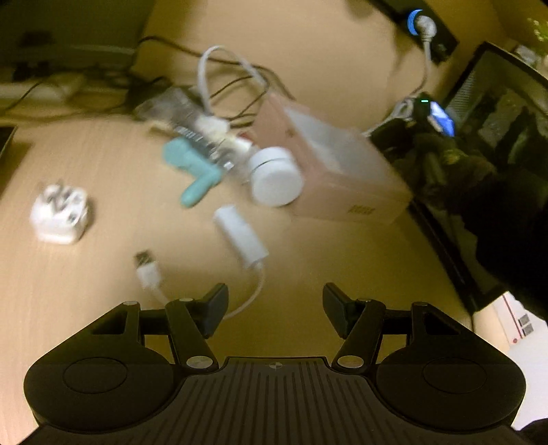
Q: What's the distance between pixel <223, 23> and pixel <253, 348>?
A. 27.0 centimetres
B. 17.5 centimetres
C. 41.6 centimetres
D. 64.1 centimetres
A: C
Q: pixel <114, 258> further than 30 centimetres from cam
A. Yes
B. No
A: B
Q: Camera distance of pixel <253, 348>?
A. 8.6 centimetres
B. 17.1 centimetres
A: B
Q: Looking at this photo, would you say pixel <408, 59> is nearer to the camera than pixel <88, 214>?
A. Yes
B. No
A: B
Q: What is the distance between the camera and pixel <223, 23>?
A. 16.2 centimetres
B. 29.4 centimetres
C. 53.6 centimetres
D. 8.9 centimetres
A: B
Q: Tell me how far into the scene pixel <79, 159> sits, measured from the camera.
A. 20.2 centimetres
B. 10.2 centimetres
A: A
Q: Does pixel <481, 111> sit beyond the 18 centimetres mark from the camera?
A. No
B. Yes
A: B
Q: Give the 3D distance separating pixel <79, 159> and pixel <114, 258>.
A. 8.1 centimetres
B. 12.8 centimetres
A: B
